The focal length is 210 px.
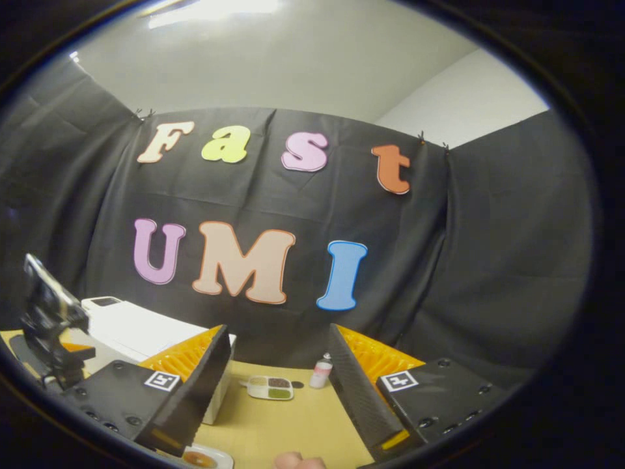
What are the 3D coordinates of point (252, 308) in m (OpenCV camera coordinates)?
(-0.218, 0.318, 0.719)

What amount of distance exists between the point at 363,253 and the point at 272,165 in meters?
0.542

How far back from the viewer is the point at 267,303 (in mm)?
728

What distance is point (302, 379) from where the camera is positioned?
0.639m

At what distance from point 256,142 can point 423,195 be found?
0.799 meters

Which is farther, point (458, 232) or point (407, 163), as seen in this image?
point (407, 163)

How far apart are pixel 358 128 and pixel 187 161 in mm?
836

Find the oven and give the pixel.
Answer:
(138,329)

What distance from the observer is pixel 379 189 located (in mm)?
841

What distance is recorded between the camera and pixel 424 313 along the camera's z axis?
738mm

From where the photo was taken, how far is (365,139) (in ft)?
2.888

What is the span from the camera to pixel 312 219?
2.587 feet

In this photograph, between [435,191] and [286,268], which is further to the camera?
[435,191]

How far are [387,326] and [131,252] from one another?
1203mm

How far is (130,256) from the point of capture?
676 mm

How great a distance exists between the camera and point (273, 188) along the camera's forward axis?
0.791 meters

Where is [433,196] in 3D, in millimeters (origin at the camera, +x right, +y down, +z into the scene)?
(579, -202, 852)
